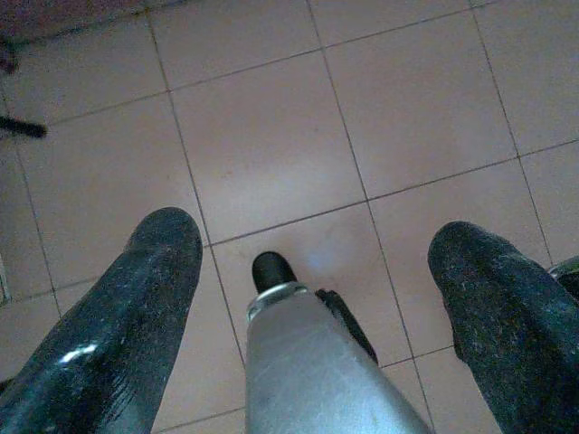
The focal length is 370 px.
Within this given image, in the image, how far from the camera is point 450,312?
0.314 ft

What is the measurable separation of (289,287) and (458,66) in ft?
1.835

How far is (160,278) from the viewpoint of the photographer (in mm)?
71

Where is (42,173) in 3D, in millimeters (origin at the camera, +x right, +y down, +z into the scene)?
(-447, -79, 651)

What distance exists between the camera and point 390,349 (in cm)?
64.5

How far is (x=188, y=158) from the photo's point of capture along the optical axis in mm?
653

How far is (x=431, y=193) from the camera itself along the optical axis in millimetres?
659

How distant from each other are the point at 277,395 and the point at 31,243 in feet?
2.210

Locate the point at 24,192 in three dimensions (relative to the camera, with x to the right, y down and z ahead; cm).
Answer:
(-47.9, -4.5, 65.0)

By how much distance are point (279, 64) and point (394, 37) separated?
21.8 cm

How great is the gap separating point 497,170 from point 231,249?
1.645 feet

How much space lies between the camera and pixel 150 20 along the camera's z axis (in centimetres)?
64.7

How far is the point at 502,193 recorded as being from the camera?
66.3cm

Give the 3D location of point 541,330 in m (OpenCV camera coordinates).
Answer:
(0.041, 0.019, 0.060)

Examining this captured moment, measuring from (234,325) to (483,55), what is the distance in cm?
66.6

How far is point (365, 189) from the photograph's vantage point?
656 mm

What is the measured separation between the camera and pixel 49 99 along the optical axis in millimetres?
653

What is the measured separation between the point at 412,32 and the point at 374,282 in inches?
18.21
